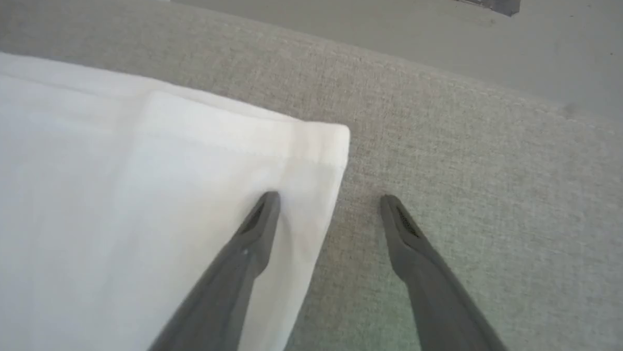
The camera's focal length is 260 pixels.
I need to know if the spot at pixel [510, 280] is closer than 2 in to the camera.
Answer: no
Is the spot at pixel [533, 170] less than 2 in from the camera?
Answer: no
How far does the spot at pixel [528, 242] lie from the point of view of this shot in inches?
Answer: about 4.1 in
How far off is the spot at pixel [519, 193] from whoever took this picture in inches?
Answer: about 4.4 in
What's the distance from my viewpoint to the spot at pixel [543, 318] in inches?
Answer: about 3.9 in
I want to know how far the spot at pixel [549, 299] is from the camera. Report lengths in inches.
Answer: about 4.0 in
